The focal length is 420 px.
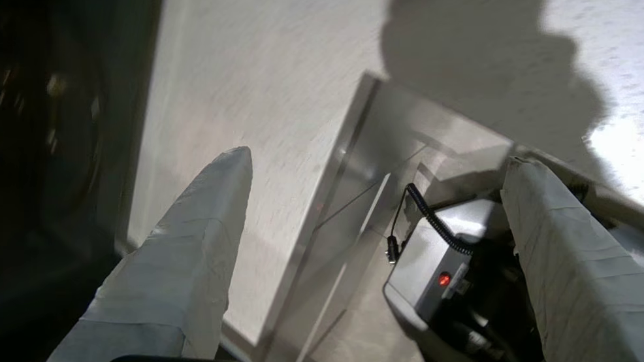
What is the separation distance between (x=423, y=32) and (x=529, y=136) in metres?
0.11

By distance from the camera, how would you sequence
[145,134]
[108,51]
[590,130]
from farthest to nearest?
[145,134], [108,51], [590,130]

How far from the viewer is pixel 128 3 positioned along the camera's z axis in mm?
372

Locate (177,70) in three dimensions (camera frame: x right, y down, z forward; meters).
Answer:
(-0.144, -0.110, 0.428)

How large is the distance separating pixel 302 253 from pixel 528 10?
28.2cm

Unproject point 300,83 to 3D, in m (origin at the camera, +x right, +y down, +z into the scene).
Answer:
(-0.019, -0.084, 0.370)

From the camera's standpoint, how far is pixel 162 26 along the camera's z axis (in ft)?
1.39

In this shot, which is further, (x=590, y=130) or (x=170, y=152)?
(x=170, y=152)

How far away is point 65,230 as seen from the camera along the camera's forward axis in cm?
44.4

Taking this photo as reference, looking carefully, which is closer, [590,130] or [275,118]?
[590,130]

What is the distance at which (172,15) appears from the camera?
414mm

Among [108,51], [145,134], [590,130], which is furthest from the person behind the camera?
[145,134]

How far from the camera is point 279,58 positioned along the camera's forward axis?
0.37m

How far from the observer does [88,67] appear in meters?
0.38

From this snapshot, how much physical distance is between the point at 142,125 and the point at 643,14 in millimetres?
454

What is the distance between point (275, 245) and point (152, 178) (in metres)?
0.17

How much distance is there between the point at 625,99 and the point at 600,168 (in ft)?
0.16

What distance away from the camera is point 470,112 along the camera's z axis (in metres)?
0.32

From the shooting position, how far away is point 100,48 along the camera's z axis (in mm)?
378

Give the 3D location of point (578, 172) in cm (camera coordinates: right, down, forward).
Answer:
(18.3, -0.6, 29.1)

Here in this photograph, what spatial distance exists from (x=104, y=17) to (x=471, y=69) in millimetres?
308

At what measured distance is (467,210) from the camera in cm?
93.4

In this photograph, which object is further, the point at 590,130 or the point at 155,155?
the point at 155,155
